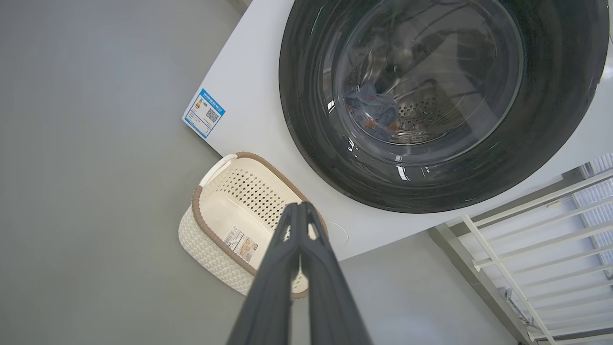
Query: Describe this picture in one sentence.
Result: A dark gripper reaches toward a cream plastic basket beside a white front-loading washing machine with a round black-rimmed door, on a grey floor with a white rack nearby.
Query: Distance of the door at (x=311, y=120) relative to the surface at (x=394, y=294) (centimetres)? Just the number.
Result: 76.1
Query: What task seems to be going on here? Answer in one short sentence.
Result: The gripper seems to be handling laundry with a basket at a washing machine.
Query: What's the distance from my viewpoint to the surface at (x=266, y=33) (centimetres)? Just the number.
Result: 40.9
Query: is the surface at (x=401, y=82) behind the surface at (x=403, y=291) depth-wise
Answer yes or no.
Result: no
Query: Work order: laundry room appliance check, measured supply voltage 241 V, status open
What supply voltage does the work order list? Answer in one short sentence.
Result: The work order lists a supply voltage of 241 V.
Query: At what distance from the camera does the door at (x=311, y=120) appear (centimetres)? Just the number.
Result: 44.2
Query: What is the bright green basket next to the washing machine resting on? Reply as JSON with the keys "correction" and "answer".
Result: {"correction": "The basket is cream with a brown rim, not bright green.", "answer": "It is resting on the grey floor."}
